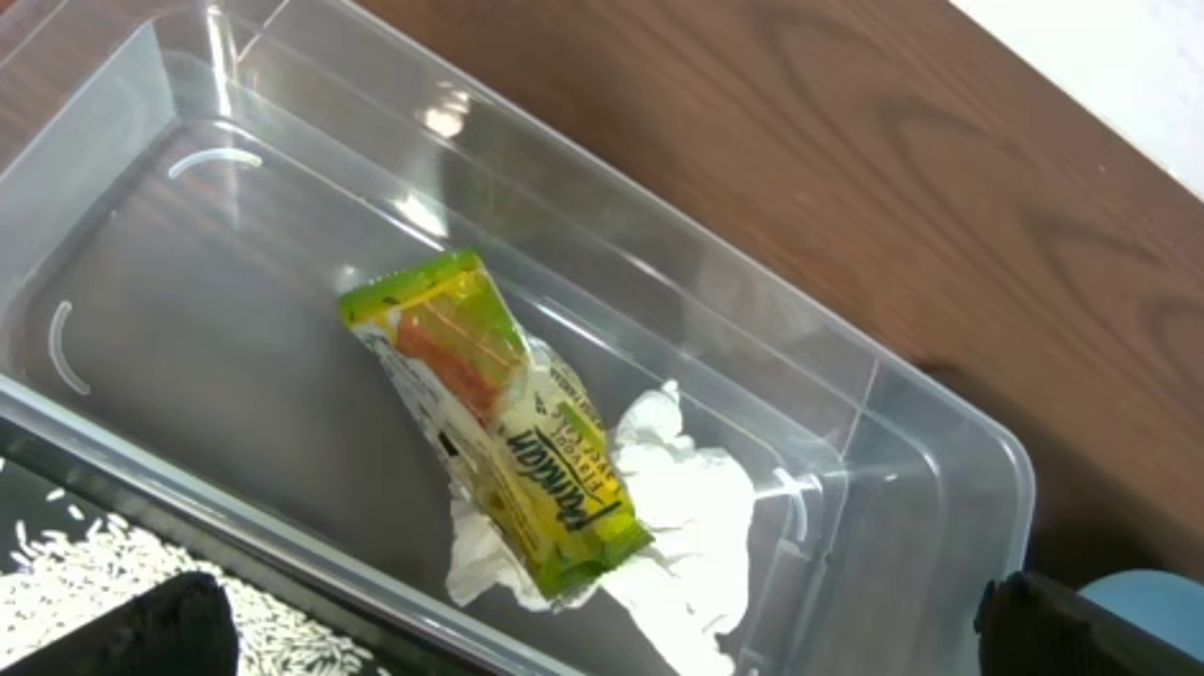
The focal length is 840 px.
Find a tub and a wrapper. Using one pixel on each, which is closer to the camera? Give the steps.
Tub: pixel (90, 119), depth ≈ 24.3 cm
Wrapper: pixel (500, 426), depth ≈ 28.9 cm
Depths: 24.3 < 28.9
Closer: tub
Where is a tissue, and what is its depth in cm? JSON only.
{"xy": [677, 531], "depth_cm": 30.1}
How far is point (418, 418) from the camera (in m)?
0.29
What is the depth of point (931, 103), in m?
0.46
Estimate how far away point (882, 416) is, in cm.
29.5
